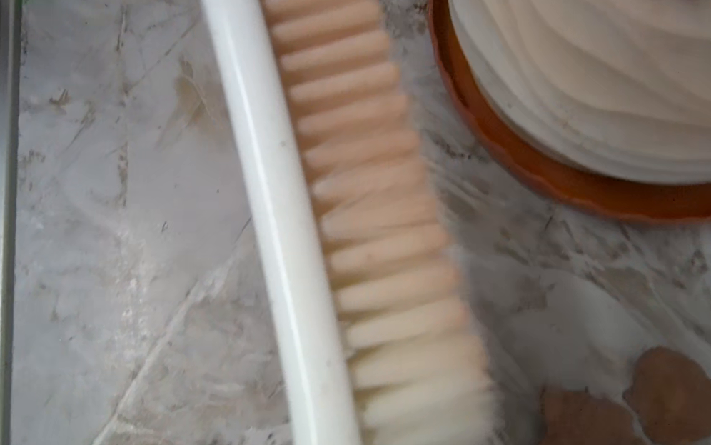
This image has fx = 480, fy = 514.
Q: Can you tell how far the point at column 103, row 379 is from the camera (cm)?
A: 22.2 centimetres
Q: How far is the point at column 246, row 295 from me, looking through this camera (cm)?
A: 23.7 centimetres
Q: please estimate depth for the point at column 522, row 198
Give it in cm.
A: 25.9 centimetres
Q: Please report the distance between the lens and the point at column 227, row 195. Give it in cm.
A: 25.4 centimetres
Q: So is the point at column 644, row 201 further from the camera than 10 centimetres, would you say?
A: yep
